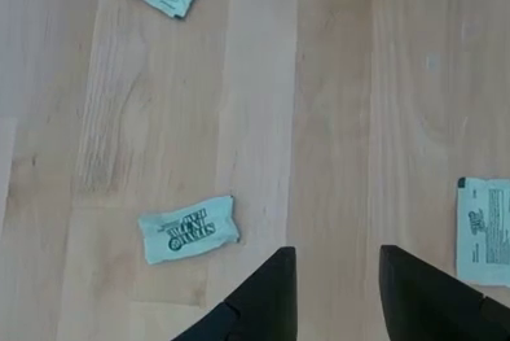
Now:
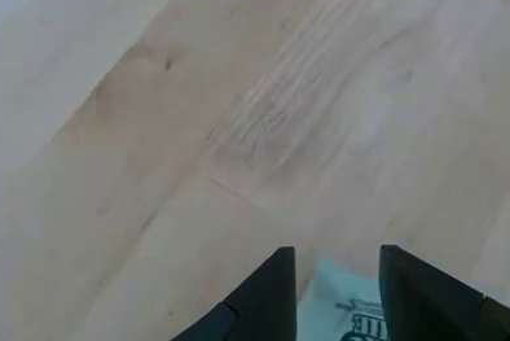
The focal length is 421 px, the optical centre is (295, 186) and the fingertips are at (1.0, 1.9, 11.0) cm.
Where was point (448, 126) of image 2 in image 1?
[178, 118]
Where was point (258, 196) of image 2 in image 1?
[107, 203]
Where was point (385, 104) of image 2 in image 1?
[144, 123]
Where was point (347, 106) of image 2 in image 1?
[126, 136]
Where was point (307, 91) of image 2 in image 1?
[104, 139]
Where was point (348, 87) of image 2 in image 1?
[123, 125]
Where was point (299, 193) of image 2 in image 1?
[123, 192]
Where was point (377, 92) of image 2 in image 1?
[138, 118]
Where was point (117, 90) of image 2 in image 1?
[17, 187]
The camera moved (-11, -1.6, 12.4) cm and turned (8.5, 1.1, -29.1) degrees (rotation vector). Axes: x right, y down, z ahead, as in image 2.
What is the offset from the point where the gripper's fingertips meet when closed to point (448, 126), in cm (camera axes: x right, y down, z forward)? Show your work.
In image 1: (178, 118)
Lens distortion: small
Corrected for the turn = (178, 118) rotated by (-8.5, -1.1, 29.1) degrees = (204, 129)
Parallax in x = 204 - 448 = -244 px
Pixels from centre = 204 - 295 = -91 px
Depth = (focal length * move right - pixels from centre * move ahead) / parallax = (421 * (-11) - (-91) * 12.4) / (-244) = (-4631 - (-1128.4)) / (-244) = -3502.6 / (-244) = 14.4 cm
Right of the camera = (x - centre x) * depth / focal length = (448 - 295) * 14.4 / 421 = 5.2 cm
Down from the camera = (y - centre y) * depth / focal length = (126 - 186) * 14.4 / 421 = -2.1 cm
From the fingertips = (right, down, depth) - fingertips = (5.2, -2.1, 14.4) - (1.0, 1.9, 11.0) = (4.2, -4.0, 3.4) cm
Between the fingers? no
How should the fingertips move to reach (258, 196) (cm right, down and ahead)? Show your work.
In image 1: (107, 203)
Lens distortion: small
Corrected for the turn = (107, 203) rotated by (-8.5, -1.1, 29.1) degrees = (98, 167)
Parallax in x = 98 - 258 = -160 px
Pixels from centre = 98 - 295 = -197 px
Depth = (focal length * move right - pixels from centre * move ahead) / parallax = (421 * (-11) - (-197) * 12.4) / (-160) = (-4631 - (-2442.8)) / (-160) = -2188.2 / (-160) = 13.7 cm
Right of the camera = (x - centre x) * depth / focal length = (258 - 295) * 13.7 / 421 = -1.2 cm
Down from the camera = (y - centre y) * depth / focal length = (196 - 186) * 13.7 / 421 = 0.3 cm
From the fingertips = (right, down, depth) - fingertips = (-1.2, 0.3, 13.7) - (1.0, 1.9, 11.0) = (-2.2, -1.6, 2.7) cm
Between the fingers? no
